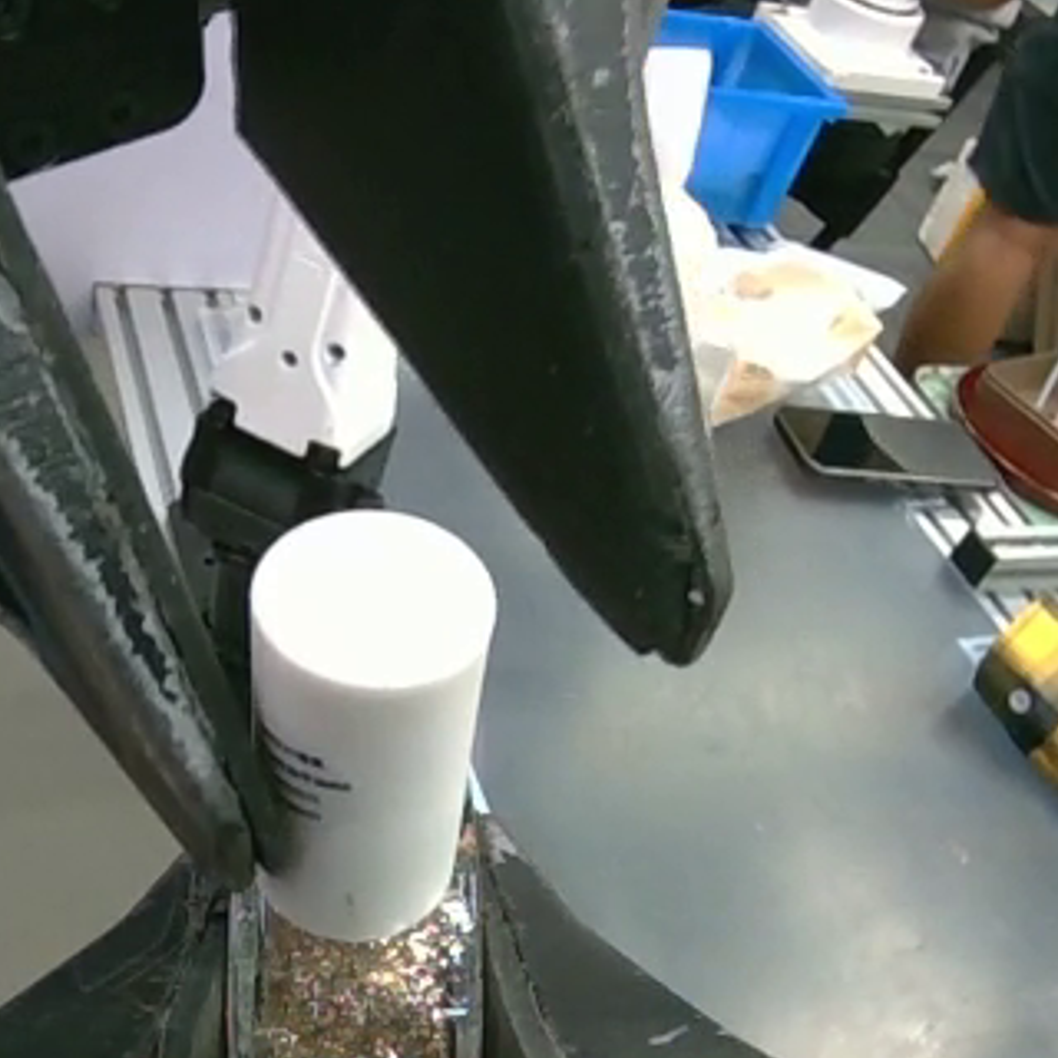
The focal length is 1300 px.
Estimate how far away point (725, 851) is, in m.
0.623
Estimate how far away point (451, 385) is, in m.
0.116
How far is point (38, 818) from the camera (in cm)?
55.6
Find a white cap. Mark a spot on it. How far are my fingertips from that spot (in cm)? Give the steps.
Where the fingertips would meet: at (355, 846), depth ≈ 14.9 cm
White cap: at (371, 603), depth ≈ 7.9 cm
Forward = object depth − fingertip depth = 7.9 − 14.9 = -7.0 cm
Right of the fingertips ≈ 0.1 cm
Down from the fingertips ≈ -2.4 cm
Straight-line distance = √(forward² + right² + down²) = √((-7.0)² + 0.1² + (-2.4)²) = 7.4 cm
